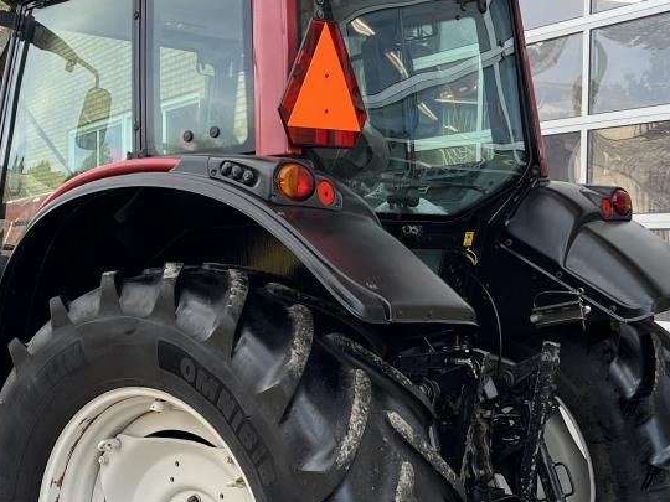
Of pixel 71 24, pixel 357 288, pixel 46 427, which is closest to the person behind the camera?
pixel 357 288

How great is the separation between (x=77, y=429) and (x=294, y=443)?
721 millimetres

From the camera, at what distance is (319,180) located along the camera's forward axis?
2.29 m

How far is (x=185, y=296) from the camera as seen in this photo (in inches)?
89.9

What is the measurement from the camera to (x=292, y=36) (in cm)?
246

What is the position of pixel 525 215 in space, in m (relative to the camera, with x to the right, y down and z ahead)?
(0.55, -0.10, 3.14)

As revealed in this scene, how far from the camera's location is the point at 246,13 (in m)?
2.55

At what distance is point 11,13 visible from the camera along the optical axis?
3.17 m

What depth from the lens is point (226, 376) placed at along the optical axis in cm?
215

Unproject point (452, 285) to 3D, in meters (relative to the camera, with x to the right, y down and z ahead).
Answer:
(0.33, 0.10, 3.03)

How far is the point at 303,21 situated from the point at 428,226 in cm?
70

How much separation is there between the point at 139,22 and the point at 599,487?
184 cm

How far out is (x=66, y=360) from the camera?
7.98 ft

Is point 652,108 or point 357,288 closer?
point 357,288

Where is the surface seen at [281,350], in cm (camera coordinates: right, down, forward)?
(-11, 20, 216)

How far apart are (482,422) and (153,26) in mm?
1346

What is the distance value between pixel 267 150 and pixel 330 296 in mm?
405

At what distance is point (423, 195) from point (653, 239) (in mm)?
747

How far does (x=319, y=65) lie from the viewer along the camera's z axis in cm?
241

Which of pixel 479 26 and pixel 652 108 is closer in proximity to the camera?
pixel 479 26

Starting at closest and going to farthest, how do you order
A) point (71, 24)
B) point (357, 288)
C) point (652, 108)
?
point (357, 288), point (71, 24), point (652, 108)

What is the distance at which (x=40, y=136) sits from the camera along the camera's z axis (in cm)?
315

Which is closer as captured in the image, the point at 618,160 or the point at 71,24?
the point at 71,24
